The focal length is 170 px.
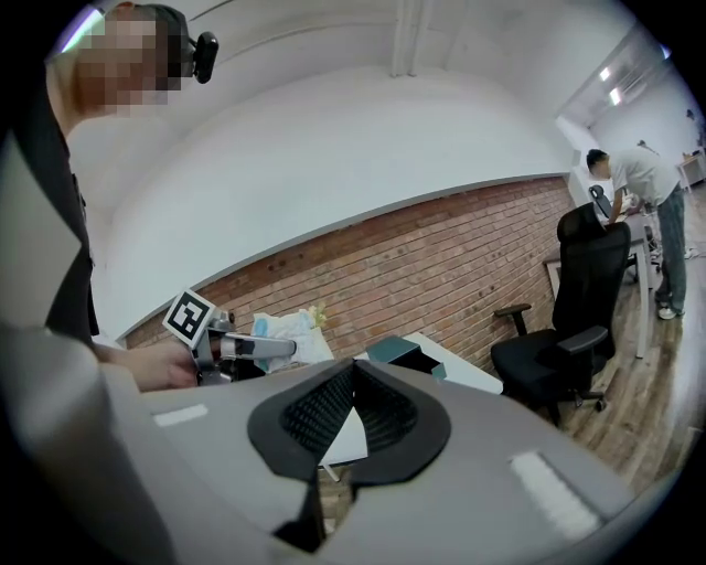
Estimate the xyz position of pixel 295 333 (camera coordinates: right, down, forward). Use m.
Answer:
(-0.099, 0.088, 0.253)

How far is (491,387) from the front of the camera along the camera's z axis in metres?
0.278

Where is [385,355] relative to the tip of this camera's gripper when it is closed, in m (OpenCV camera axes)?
(0.114, 0.226, 0.466)

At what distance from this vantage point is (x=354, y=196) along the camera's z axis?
793mm

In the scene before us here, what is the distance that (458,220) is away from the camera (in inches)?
36.16

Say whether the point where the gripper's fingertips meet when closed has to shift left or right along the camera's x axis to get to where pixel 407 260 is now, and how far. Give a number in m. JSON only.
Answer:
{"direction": "right", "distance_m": 0.292}

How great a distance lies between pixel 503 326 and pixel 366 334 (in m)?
0.905

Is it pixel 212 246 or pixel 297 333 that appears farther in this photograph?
pixel 212 246

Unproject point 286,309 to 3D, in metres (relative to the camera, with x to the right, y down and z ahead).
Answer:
(-0.392, 0.167, 0.881)

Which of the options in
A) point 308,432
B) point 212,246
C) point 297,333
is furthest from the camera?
point 212,246

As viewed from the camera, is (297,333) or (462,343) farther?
(462,343)

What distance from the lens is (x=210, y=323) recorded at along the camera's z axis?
184mm

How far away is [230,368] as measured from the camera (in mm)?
209

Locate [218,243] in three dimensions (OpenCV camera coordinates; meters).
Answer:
(-0.778, -0.206, 0.773)

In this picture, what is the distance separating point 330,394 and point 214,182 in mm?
1366

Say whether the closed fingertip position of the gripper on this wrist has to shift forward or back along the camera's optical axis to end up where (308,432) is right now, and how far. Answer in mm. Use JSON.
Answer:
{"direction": "back", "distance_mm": 46}

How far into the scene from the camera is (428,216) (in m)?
0.921

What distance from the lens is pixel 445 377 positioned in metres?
0.397

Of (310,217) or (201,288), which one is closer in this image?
(310,217)

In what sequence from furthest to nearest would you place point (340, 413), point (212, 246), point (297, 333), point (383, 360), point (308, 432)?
point (212, 246), point (383, 360), point (297, 333), point (340, 413), point (308, 432)

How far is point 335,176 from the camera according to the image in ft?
2.633

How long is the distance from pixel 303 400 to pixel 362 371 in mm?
42

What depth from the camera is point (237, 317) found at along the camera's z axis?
0.878 meters

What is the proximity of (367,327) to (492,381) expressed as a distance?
0.632 metres

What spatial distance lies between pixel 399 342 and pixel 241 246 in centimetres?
91.0

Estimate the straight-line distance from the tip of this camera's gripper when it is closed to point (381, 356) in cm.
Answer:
53.1

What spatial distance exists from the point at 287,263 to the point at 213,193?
700 mm
